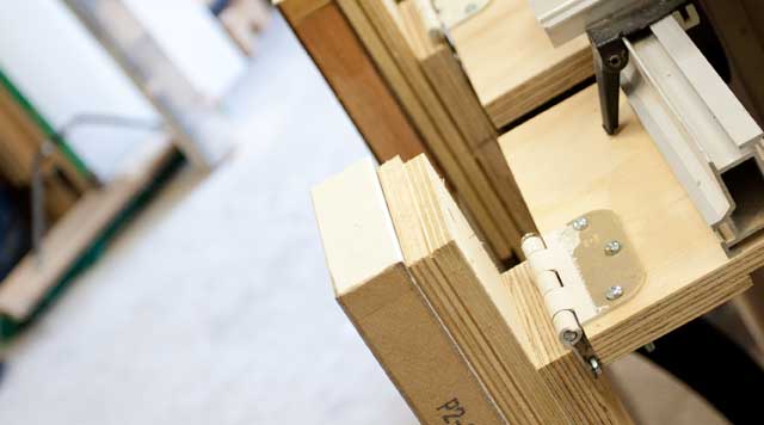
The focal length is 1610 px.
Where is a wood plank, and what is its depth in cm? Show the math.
Position in the image: (644, 210)
Endpoints: (543, 112), (701, 313)
Span in the image = √((701 − 543)² + (313 − 112)²) = 256 px
True span ≈ 15.8 cm
Distance = focal length × true span / span in the image = 1610 × 15.8 / 256 = 99.4 cm
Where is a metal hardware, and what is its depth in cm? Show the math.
Position in the image: (583, 275)
Endpoints: (575, 353), (591, 211)
Span in the image = √((591 − 575)² + (353 − 211)²) = 143 px
True span ≈ 8.6 cm
Distance = focal length × true span / span in the image = 1610 × 8.6 / 143 = 96.8 cm
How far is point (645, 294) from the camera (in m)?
0.938
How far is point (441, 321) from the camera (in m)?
0.883
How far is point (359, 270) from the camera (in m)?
0.864
